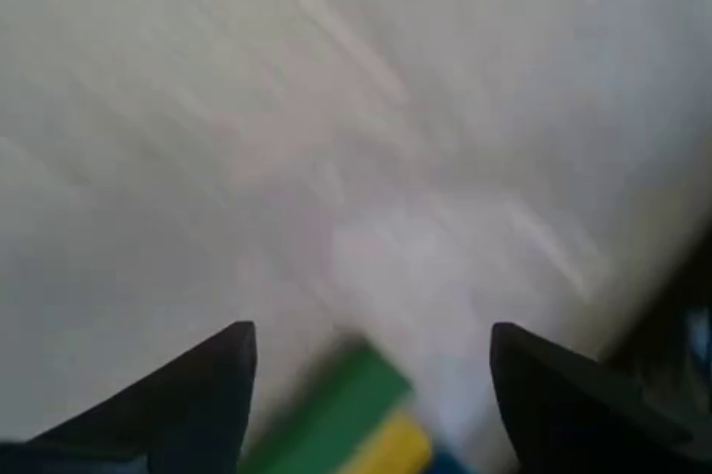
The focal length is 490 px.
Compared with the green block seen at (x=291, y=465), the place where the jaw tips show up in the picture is higher.
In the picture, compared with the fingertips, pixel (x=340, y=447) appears lower.
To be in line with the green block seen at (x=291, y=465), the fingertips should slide 2.4 centimeters left.
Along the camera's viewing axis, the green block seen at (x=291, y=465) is 17.4 centimeters out.
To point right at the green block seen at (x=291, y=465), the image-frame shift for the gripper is down.
